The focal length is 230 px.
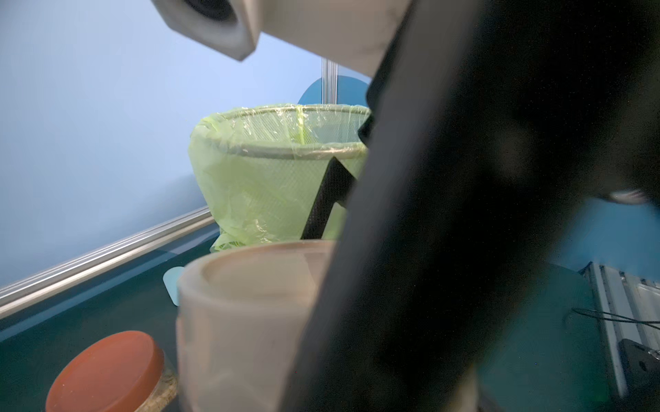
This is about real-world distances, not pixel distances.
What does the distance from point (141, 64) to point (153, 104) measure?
54 millimetres

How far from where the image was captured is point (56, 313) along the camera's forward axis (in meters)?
0.362

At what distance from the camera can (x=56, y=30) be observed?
29.5 centimetres

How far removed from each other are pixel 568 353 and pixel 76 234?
31.29 inches

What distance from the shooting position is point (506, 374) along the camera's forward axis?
1.052 feet

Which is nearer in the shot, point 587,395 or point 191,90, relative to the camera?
point 587,395

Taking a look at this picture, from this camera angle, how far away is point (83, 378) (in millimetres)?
194

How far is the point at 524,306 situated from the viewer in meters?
0.416

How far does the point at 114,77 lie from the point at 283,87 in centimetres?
33.3

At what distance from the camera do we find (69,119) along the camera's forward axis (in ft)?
1.075

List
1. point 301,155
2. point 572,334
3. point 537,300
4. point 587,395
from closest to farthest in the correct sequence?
point 301,155, point 587,395, point 572,334, point 537,300

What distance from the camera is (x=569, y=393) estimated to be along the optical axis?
30.4 centimetres

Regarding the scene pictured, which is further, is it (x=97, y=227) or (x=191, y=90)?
(x=191, y=90)

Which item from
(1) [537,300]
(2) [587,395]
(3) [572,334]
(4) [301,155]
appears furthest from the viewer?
(1) [537,300]

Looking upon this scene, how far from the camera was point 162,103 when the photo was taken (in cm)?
40.7

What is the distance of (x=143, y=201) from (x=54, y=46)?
0.222 m

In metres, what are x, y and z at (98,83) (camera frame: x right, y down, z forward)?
(-0.334, -0.192, 0.338)

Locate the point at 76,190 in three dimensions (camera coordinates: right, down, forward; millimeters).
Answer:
(-387, -47, 358)

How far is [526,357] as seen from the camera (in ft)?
1.121

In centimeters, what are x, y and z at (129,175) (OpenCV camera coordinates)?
(-34.4, -7.8, 40.4)

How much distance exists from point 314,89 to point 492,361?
0.689 meters

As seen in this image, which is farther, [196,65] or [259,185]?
[196,65]

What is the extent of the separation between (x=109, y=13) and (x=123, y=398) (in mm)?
454
